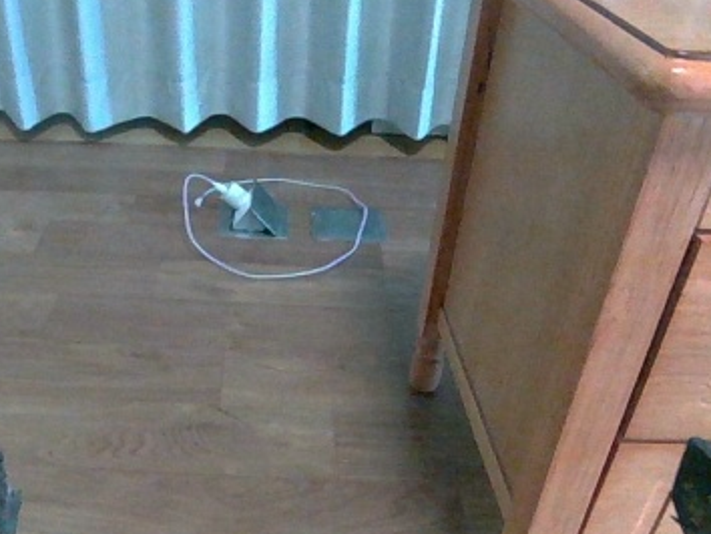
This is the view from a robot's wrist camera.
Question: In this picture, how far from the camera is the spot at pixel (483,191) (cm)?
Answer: Around 77 cm.

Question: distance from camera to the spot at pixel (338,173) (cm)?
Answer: Looks like 157 cm.

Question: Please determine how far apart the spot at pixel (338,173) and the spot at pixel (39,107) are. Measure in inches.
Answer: It's about 25 in.

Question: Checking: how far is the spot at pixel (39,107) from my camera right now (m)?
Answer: 1.59 m or so.

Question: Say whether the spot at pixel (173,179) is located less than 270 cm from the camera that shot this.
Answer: yes

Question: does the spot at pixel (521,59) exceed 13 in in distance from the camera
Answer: yes

